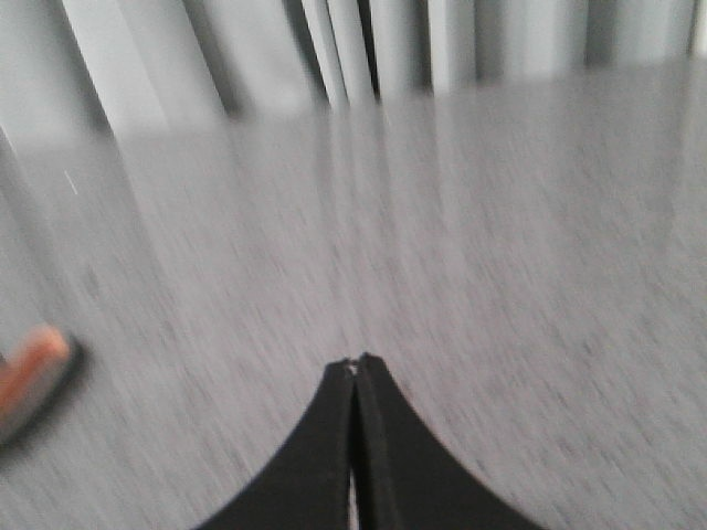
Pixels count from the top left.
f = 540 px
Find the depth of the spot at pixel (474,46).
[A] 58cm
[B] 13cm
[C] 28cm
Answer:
[A]
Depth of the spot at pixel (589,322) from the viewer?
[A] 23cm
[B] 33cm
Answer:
[A]
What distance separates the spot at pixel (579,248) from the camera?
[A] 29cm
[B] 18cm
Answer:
[A]
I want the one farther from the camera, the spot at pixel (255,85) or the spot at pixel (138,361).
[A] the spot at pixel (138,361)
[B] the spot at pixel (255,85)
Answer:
[B]
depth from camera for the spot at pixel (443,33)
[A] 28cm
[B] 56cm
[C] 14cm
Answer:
[B]
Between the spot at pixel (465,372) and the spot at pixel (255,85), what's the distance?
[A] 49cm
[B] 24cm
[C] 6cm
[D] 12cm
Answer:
[A]
